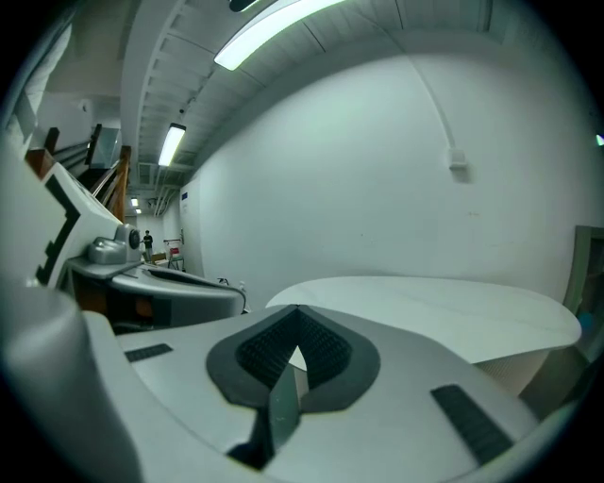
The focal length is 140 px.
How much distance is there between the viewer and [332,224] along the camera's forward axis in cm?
82.0

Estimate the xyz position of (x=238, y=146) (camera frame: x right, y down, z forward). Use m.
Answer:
(-0.689, -0.993, 1.319)

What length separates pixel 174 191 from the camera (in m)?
3.362

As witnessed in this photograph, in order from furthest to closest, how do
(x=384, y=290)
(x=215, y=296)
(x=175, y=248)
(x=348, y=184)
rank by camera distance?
(x=175, y=248), (x=348, y=184), (x=384, y=290), (x=215, y=296)

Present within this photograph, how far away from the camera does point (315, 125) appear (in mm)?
806

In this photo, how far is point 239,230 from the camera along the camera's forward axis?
54.39 inches

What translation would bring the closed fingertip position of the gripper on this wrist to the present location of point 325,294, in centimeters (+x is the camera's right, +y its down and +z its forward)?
(10.0, 17.3, 43.2)

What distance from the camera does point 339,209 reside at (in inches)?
31.04

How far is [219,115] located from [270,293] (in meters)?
2.296

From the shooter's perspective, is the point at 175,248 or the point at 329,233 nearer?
the point at 329,233

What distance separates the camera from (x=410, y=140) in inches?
20.72

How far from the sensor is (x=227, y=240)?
1.540 m

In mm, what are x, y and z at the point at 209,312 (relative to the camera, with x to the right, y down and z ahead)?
(-64, 51, 81)

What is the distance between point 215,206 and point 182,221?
179.3cm

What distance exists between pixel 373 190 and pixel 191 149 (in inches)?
122.53

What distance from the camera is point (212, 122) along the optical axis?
1.486m

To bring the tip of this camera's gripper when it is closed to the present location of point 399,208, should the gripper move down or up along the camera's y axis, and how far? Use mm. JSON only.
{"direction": "up", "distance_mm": 195}

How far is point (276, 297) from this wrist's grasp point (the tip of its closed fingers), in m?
0.471

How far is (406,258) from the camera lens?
0.607m

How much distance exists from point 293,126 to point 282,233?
2.667 feet

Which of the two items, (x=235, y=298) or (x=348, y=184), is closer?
(x=235, y=298)

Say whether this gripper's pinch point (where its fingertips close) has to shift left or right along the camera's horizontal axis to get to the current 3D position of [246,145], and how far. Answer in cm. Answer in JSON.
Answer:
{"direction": "left", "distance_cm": 54.5}

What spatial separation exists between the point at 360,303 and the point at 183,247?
3.699 metres

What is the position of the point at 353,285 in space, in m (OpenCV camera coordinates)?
(0.231, 0.213, 0.599)

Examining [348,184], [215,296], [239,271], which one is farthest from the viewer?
[239,271]

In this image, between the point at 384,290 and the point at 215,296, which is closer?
the point at 215,296

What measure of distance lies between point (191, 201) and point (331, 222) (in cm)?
275.8
